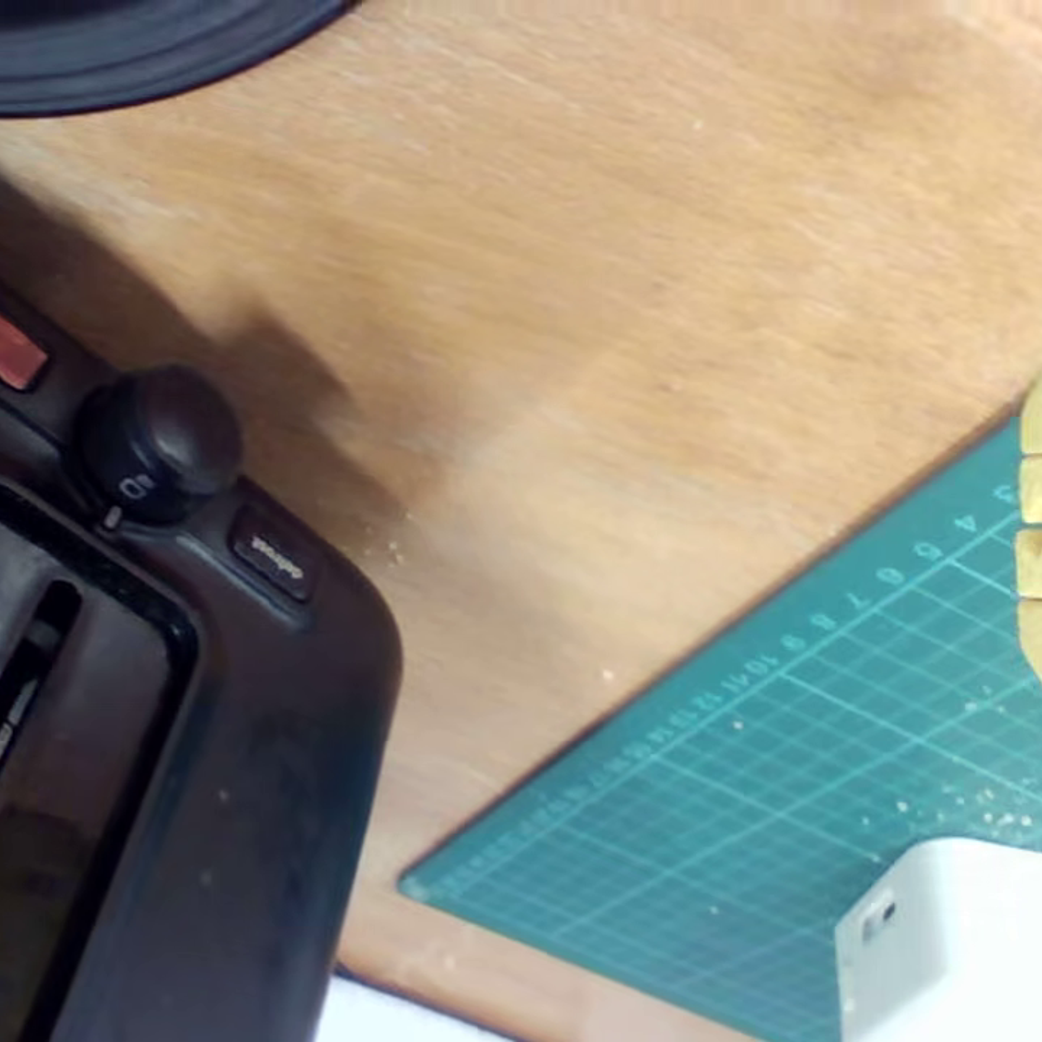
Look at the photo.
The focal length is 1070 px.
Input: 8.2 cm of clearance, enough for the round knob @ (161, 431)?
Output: yes
